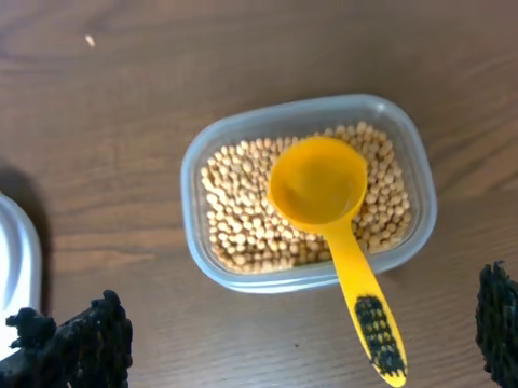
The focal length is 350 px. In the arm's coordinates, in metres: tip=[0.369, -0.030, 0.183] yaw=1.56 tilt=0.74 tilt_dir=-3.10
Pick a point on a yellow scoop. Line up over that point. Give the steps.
Yellow scoop: at (318, 179)
Where the gripper would land: (303, 309)
Error right in the image ≈ 0.012 m
Error up in the image ≈ 0.089 m
Image right, in the arm's axes = (cos(yaw), sin(yaw)) = (cos(1.56), sin(1.56)) = (0.011, 1.000)
Image up, in the arm's axes = (-sin(yaw), cos(yaw)) = (-1.000, 0.011)
Move = error right × image right + error up × image up = 0.012 × (0.011, 1.000) + 0.089 × (-1.000, 0.011) = (-0.089, 0.013) m
Target = tip + move = (0.369, -0.030) + (-0.089, 0.013) = (0.280, -0.017) m
Distance to move = √((-0.089)² + 0.013²) = 0.090 m
Lined up to begin with (within 0.02 m)? 0.090 ≥ 0.02, so no
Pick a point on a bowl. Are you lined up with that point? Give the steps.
Bowl: at (299, 119)
Where the gripper would land: (303, 309)
Error right in the image ≈ 0.000 m
Error up in the image ≈ 0.126 m
Image right, in the arm's axes = (cos(yaw), sin(yaw)) = (cos(1.56), sin(1.56)) = (0.011, 1.000)
Image up, in the arm's axes = (-sin(yaw), cos(yaw)) = (-1.000, 0.011)
Move = error right × image right + error up × image up = 0.000 × (0.011, 1.000) + 0.126 × (-1.000, 0.011) = (-0.126, 0.001) m
Target = tip + move = (0.369, -0.030) + (-0.126, 0.001) = (0.243, -0.029) m
Distance to move = √((-0.126)² + 0.001²) = 0.126 m
Lined up (within 0.02 m)? 0.126 ≥ 0.02, so no
